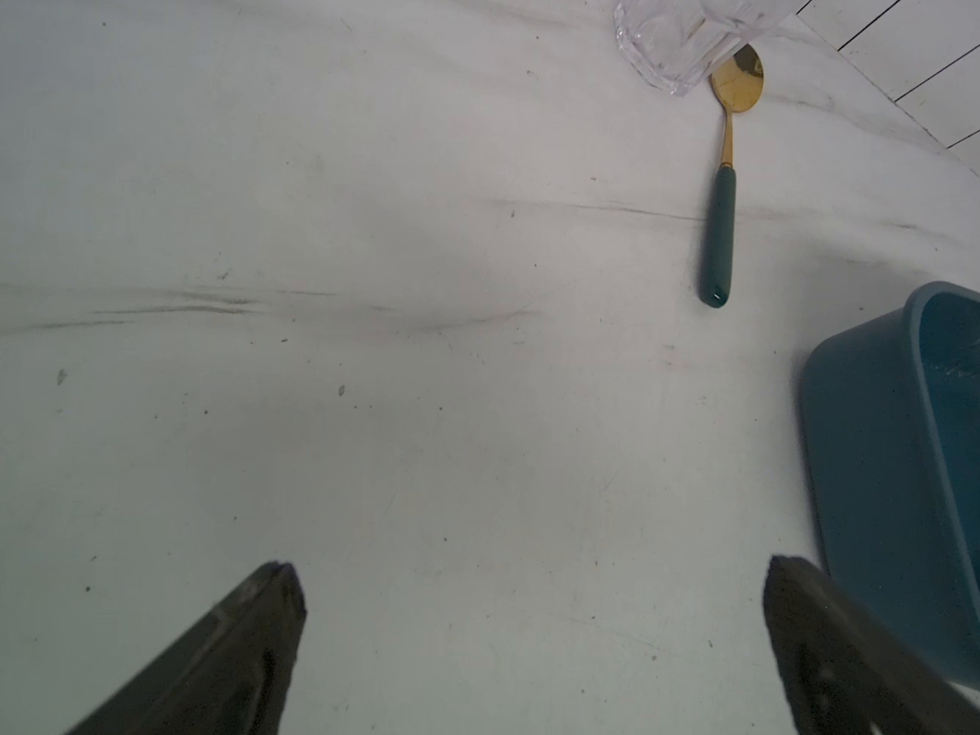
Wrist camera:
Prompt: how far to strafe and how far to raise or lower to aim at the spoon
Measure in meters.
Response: Right 0.136 meters; up 0.062 meters

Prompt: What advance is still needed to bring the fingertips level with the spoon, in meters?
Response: 0.268 meters

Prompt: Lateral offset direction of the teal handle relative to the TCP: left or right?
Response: Right

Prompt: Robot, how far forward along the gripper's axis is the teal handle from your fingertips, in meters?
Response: 0.169 meters

